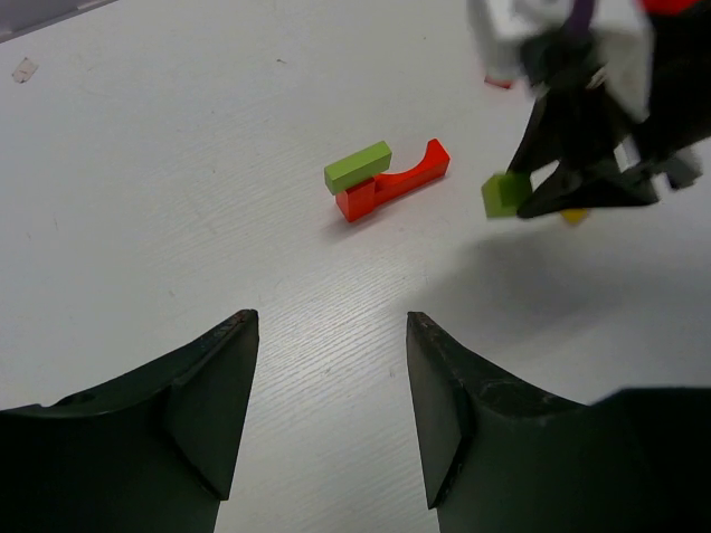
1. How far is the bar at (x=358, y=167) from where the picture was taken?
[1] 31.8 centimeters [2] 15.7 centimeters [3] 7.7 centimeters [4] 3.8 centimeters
[1] 31.8 centimeters
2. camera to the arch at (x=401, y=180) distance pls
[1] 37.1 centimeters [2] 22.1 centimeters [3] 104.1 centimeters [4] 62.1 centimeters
[1] 37.1 centimeters
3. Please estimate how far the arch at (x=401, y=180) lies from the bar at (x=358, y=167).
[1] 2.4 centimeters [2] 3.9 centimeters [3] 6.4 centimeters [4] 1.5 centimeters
[3] 6.4 centimeters
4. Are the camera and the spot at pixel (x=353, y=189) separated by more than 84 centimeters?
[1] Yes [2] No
[2] No
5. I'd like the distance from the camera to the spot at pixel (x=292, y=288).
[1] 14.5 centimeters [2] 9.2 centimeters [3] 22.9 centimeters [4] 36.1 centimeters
[4] 36.1 centimeters
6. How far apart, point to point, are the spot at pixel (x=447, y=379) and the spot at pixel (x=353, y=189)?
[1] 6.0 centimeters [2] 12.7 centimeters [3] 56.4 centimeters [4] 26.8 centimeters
[4] 26.8 centimeters
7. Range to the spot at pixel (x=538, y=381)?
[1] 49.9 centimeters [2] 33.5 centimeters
[2] 33.5 centimeters
